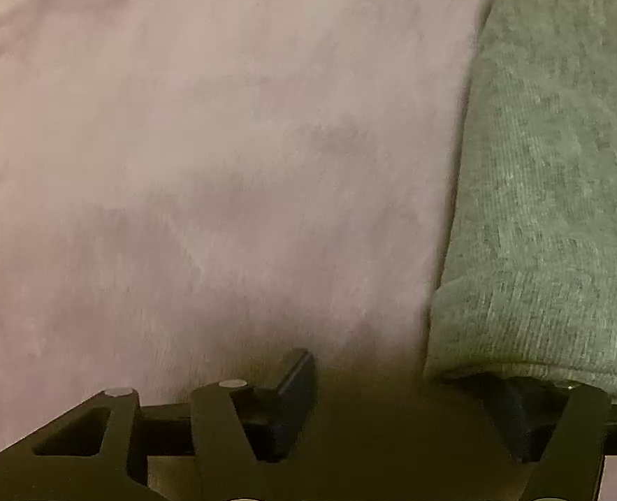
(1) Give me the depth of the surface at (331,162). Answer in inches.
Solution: 7.9 inches.
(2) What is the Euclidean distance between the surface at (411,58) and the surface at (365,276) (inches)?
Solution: 4.2 inches.
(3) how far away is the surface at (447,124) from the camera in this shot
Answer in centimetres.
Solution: 21.3 centimetres.
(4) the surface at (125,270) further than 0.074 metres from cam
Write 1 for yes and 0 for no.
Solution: 1
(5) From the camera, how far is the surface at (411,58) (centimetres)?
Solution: 22.3 centimetres.
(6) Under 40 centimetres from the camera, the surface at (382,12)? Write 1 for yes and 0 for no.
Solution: 1
